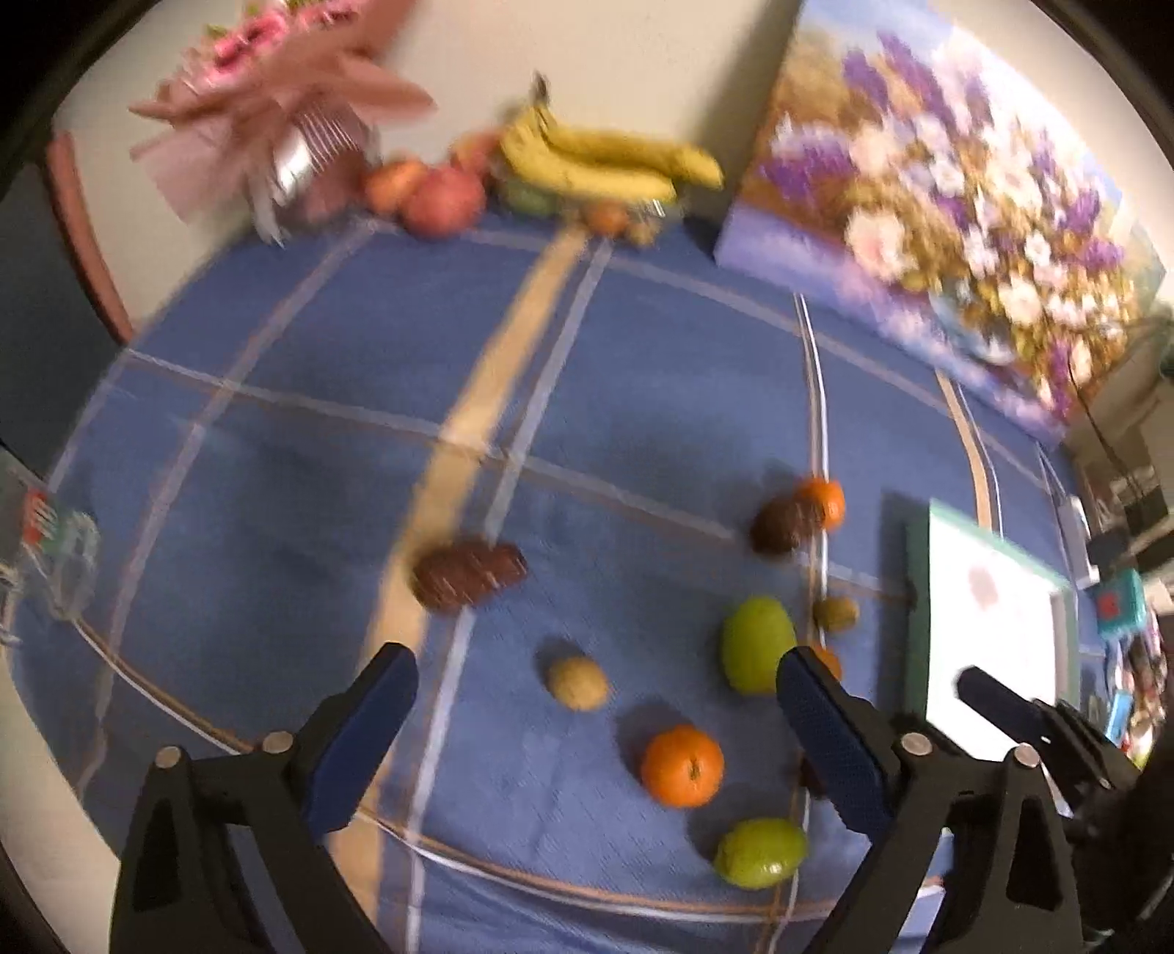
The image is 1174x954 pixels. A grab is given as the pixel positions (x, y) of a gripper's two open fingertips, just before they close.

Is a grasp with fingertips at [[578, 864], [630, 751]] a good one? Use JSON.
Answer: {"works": false, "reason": "slips"}

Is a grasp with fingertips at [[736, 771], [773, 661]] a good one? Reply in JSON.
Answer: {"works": false, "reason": "misses"}

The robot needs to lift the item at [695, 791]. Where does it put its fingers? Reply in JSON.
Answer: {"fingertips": [[653, 823], [696, 708]]}

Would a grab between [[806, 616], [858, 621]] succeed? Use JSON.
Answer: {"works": true}

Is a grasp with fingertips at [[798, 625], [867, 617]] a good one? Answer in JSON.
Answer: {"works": true}

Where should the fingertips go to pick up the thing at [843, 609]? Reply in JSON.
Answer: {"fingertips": [[821, 580], [844, 648]]}

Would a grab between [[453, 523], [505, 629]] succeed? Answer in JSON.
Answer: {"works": true}

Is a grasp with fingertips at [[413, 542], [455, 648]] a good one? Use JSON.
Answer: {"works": true}

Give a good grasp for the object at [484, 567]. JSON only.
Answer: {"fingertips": [[454, 534], [490, 625]]}

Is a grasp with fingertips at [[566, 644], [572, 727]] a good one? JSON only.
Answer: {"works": true}

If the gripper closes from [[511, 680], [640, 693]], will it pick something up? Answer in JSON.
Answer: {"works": true}

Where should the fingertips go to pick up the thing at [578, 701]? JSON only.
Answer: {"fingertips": [[556, 641], [597, 729]]}

